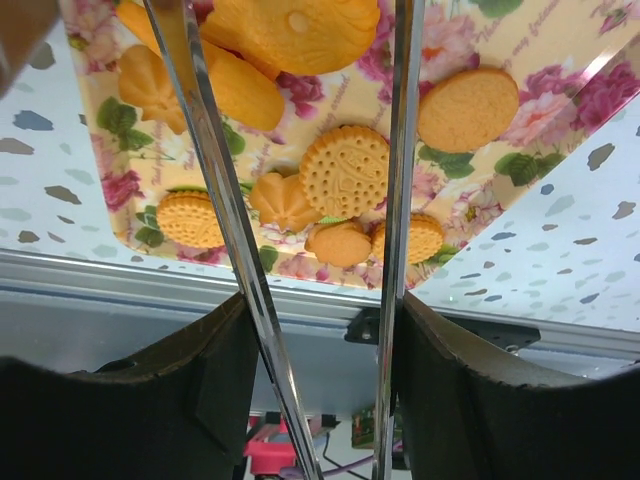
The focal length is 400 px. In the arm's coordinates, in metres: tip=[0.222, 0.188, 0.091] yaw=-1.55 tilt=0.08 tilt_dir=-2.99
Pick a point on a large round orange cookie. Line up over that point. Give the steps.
Large round orange cookie: at (470, 109)
Where the gripper would land: (323, 175)
Offset right in the image ≈ 0.064 m
Offset up in the image ≈ 0.029 m
Image right, in the arm's axes = (cos(yaw), sin(yaw)) = (cos(-1.55), sin(-1.55)) = (0.021, -1.000)
Image up, in the arm's axes = (-sin(yaw), cos(yaw)) = (1.000, 0.021)
Move = offset right × image right + offset up × image up = 0.064 × (0.021, -1.000) + 0.029 × (1.000, 0.021) = (0.030, -0.063) m
Goal = tip + move = (0.222, 0.188) + (0.030, -0.063) = (0.252, 0.125) m
Distance to move = √(0.030² + (-0.063)²) = 0.070 m
Lined up to begin with (within 0.02 m)? 0.070 ≥ 0.02, so no
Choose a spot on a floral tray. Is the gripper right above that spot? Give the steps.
Floral tray: at (556, 45)
Where the gripper would land: (323, 175)
Offset right in the image ≈ 0.092 m
Offset up in the image ≈ 0.053 m
Image right, in the arm's axes = (cos(yaw), sin(yaw)) = (cos(-1.55), sin(-1.55)) = (0.021, -1.000)
Image up, in the arm's axes = (-sin(yaw), cos(yaw)) = (1.000, 0.021)
Move = offset right × image right + offset up × image up = 0.092 × (0.021, -1.000) + 0.053 × (1.000, 0.021) = (0.055, -0.091) m
Goal = tip + move = (0.222, 0.188) + (0.055, -0.091) = (0.277, 0.097) m
Distance to move = √(0.055² + (-0.091)²) = 0.106 m
Lined up (within 0.02 m)? 0.106 ≥ 0.02, so no
